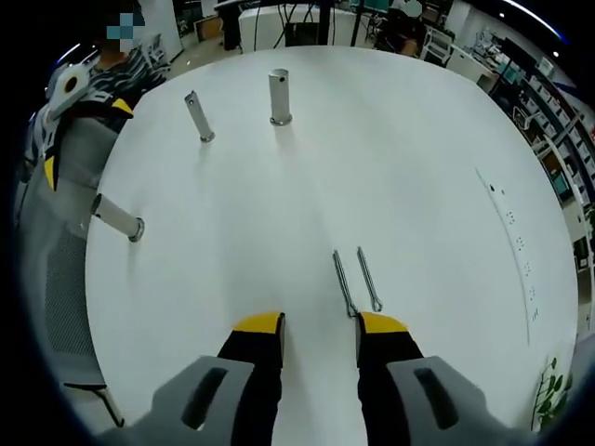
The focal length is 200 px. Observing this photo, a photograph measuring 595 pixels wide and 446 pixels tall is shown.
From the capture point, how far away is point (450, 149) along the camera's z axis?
20.9 cm

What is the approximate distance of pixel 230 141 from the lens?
0.190 m

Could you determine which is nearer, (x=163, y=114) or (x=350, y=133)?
(x=350, y=133)

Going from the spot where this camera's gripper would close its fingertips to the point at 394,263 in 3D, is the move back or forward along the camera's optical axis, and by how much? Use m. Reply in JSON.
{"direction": "forward", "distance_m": 0.022}

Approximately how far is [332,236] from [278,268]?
49 millimetres

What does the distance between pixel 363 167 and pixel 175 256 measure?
0.635 feet

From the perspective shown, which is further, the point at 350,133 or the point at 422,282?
the point at 350,133

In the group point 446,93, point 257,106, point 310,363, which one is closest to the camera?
point 310,363

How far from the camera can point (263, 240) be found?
0.151m

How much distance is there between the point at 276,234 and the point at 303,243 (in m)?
0.022

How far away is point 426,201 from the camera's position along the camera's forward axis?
17.2 centimetres

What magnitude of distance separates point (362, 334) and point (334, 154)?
16.2 cm

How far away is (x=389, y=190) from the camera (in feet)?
0.568

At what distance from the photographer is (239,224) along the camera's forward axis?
0.155 meters

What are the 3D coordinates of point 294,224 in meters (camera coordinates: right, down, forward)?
(-0.012, -0.003, 0.157)

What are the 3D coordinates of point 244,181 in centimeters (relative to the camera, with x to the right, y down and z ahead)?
(-5.9, -4.2, 17.0)

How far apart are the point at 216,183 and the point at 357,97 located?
0.225m

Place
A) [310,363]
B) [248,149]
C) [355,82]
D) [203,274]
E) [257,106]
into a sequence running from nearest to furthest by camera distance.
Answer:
[310,363]
[203,274]
[248,149]
[257,106]
[355,82]

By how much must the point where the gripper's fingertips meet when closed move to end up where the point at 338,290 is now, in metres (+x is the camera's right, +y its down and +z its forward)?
(0.017, -0.016, 0.013)

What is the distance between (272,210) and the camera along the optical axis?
0.160 metres

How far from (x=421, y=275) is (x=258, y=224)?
0.467ft

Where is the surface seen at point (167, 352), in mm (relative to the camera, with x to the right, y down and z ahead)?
(-121, 106, 109)

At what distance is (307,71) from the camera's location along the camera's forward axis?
26.4 centimetres

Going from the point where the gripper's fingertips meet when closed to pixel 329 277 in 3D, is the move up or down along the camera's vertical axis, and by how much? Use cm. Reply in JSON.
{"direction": "up", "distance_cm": 2.5}

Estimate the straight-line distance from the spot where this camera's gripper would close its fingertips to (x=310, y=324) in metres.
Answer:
0.009

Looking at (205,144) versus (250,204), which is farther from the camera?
(205,144)

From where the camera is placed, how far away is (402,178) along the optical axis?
18.0 centimetres
